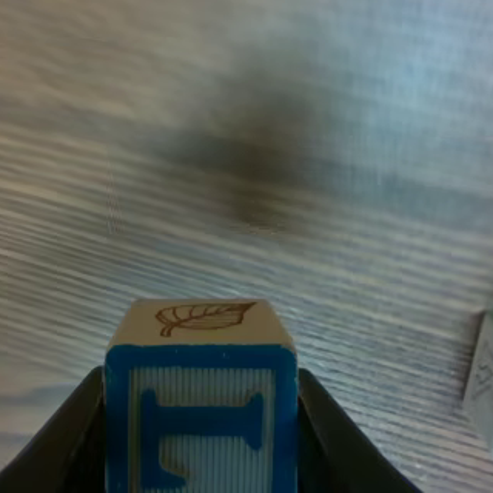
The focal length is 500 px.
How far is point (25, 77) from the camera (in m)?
0.159
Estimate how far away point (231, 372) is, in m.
0.077
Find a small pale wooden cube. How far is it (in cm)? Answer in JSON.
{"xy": [199, 356], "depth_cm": 7.7}
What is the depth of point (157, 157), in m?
0.155
